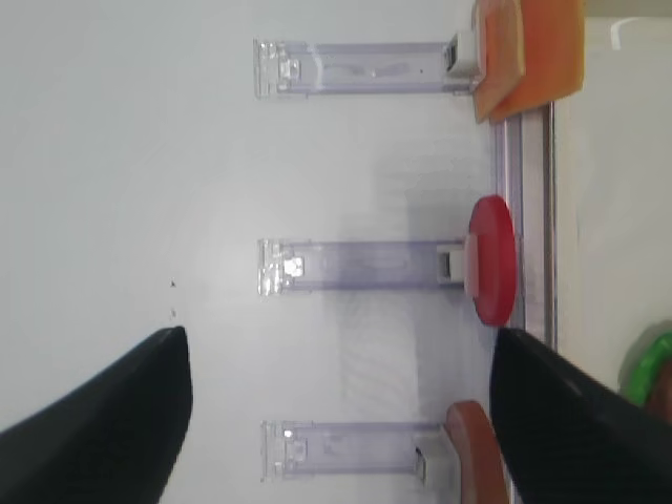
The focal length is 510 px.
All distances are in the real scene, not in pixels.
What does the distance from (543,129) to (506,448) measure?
0.991 ft

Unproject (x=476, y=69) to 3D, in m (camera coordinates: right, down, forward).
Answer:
(0.090, -0.103, 0.336)

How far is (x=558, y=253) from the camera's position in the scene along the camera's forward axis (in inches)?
14.41

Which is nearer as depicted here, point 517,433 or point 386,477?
point 517,433

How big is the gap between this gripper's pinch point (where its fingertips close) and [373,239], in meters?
0.248

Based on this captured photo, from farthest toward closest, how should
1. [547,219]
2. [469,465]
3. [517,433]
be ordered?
1. [547,219]
2. [469,465]
3. [517,433]

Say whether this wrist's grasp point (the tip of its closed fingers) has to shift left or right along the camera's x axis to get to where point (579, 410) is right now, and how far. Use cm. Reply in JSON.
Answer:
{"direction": "right", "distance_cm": 3.7}

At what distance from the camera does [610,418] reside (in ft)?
0.259

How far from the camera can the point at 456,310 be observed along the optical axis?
0.366 metres

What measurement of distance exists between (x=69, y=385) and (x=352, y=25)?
1.065 ft

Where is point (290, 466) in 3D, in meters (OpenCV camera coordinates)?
(-0.033, 0.167, 0.364)

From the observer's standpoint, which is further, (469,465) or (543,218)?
(543,218)

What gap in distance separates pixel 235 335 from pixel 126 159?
14.8 centimetres

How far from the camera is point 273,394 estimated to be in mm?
366

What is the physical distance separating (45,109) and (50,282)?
0.123 metres

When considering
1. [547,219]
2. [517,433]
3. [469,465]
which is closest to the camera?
[517,433]

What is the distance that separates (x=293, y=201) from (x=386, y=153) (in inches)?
2.96

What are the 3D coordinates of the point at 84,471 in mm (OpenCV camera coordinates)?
(-35, 34, 73)

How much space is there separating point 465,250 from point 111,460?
0.878ft

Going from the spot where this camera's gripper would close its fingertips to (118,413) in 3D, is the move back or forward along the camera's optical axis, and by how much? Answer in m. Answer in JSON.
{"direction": "back", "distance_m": 0.037}

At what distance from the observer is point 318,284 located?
367 millimetres

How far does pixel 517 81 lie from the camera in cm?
28.3

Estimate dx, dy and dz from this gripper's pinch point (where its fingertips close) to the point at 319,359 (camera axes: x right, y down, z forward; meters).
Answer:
(-0.014, 0.065, 0.245)

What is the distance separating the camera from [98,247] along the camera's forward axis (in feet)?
1.206

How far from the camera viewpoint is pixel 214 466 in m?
0.365

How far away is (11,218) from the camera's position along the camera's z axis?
36.8 cm

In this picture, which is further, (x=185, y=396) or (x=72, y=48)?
(x=72, y=48)
